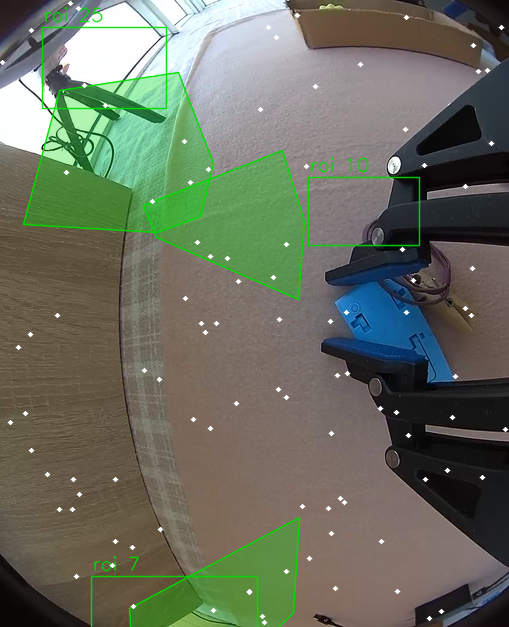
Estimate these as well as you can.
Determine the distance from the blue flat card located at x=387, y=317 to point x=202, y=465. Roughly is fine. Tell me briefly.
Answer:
About 6 inches apart.
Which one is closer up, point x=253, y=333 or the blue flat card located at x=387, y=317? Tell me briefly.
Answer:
The blue flat card located at x=387, y=317 is nearer the lens.
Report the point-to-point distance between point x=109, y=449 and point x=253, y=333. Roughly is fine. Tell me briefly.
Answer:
Best guess: 6 inches.
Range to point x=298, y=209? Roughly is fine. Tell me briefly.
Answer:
Point x=298, y=209 sits about 6 inches away.
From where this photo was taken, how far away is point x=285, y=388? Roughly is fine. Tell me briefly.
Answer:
Depth: 5 inches.
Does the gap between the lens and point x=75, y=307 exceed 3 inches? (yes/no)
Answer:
Yes.
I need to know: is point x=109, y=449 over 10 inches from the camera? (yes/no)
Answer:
No.
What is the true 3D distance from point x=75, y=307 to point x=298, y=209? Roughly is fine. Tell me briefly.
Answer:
Around 7 inches.
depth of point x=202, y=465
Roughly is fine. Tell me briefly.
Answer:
Depth: 6 inches.
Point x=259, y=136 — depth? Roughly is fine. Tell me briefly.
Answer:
Looks like 6 inches.
